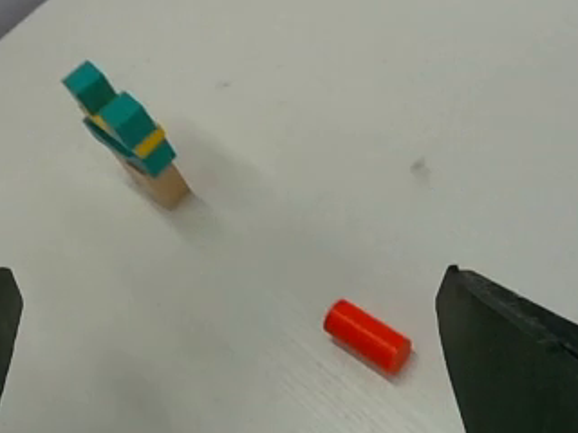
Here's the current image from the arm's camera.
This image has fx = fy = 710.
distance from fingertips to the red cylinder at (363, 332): 29 cm
